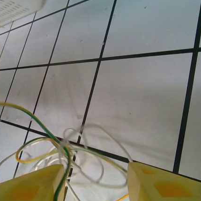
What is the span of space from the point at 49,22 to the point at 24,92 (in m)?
0.13

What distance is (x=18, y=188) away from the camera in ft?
0.22

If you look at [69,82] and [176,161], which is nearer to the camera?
[176,161]

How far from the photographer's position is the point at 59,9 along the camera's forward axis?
0.31m

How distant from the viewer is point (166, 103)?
6.09 inches

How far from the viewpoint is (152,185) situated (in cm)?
6.8

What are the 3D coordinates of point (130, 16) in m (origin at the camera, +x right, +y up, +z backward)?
(0.033, 0.093, -0.209)

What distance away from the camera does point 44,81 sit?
0.27 metres

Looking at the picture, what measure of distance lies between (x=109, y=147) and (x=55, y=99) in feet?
0.35

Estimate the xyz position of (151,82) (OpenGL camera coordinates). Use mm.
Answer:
(46, 16, -169)

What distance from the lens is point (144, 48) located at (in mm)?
184

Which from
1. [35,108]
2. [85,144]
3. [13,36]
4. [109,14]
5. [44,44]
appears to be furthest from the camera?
[13,36]

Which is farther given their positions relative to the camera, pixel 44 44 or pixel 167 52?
pixel 44 44

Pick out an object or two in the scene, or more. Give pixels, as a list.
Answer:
- green-yellow wire (30, 114)

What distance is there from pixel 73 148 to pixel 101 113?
0.05 m

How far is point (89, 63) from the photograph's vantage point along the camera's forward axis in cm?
22.4

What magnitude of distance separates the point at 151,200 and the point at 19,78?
1.031 ft

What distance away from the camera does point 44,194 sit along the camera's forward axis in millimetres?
62
